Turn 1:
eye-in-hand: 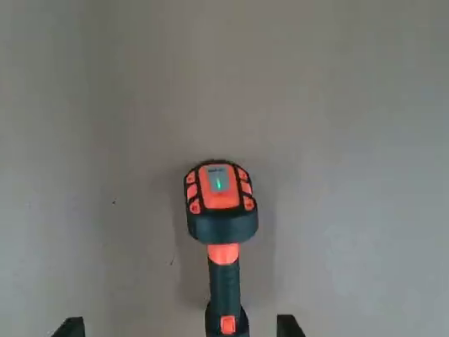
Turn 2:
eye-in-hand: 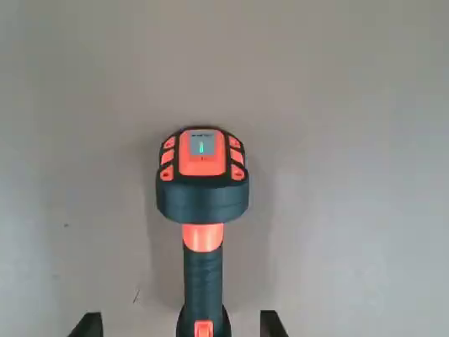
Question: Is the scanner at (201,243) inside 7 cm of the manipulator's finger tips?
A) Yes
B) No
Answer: B

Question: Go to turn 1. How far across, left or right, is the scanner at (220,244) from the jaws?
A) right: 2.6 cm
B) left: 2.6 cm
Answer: A

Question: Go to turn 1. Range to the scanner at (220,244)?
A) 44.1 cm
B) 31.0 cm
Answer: B

